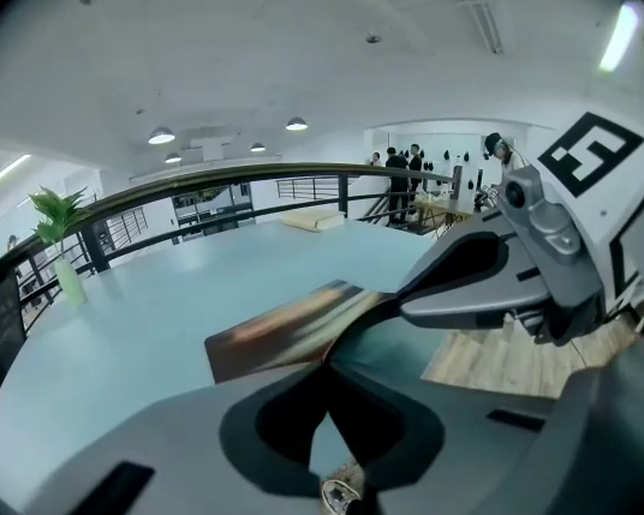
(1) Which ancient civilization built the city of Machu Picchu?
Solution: The Inca built Machu Picchu.
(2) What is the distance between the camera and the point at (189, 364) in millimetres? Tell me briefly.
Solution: 157 mm from the camera.
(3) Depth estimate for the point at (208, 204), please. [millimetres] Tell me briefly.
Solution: The point at (208, 204) sits about 6198 mm away.
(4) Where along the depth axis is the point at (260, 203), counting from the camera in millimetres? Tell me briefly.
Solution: About 6874 mm from the camera.
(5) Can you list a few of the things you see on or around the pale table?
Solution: A plant in a vase, a cream-coloured item, a glossy picture-covered item, a railing
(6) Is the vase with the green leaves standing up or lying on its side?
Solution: It is standing upright.
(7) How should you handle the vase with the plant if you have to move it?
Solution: Grip the vase gently and keep it upright
